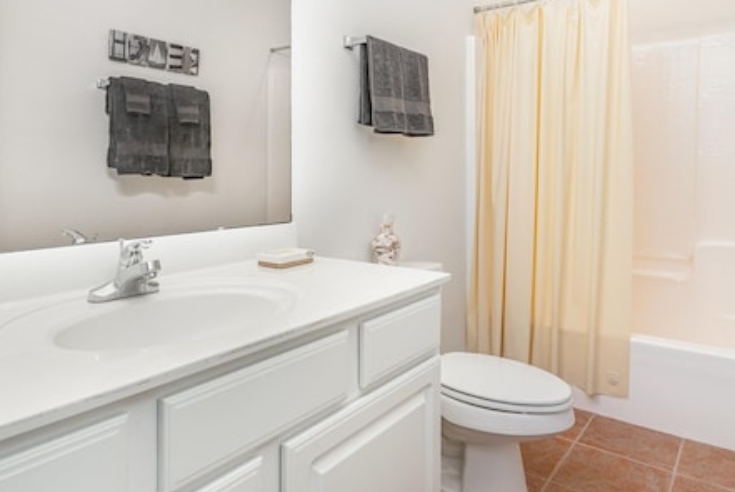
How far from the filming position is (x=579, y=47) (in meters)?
2.23

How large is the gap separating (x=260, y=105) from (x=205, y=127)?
0.20m

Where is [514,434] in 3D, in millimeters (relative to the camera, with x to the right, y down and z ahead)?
(422, 542, 1569)

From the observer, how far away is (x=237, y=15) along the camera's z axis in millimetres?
1368

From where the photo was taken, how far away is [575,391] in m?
2.45

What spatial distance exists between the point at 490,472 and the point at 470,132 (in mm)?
1512

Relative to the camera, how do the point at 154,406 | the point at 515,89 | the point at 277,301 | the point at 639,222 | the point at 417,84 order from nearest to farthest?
the point at 154,406, the point at 277,301, the point at 417,84, the point at 515,89, the point at 639,222

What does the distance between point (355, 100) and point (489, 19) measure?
1072 mm

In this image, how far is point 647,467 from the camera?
6.58 ft

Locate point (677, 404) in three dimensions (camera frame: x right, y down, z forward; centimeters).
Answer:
(125, 63, 222)

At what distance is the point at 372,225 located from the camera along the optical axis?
6.24 feet

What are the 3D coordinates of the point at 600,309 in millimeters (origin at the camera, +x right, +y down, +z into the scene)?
(996, 263, 2290)

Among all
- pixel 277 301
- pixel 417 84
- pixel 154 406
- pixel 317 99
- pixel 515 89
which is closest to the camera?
pixel 154 406

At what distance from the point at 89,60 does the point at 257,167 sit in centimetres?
52

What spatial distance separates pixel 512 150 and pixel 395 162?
2.29 feet

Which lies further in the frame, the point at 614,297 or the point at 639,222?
the point at 639,222

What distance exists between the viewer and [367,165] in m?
1.87

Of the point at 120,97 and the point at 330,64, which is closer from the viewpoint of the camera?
the point at 120,97

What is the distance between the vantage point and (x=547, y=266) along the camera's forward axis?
94.2 inches

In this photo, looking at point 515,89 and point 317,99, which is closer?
point 317,99

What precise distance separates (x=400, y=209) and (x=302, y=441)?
4.14 ft

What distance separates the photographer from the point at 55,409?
0.55 m

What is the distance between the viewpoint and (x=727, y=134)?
104 inches
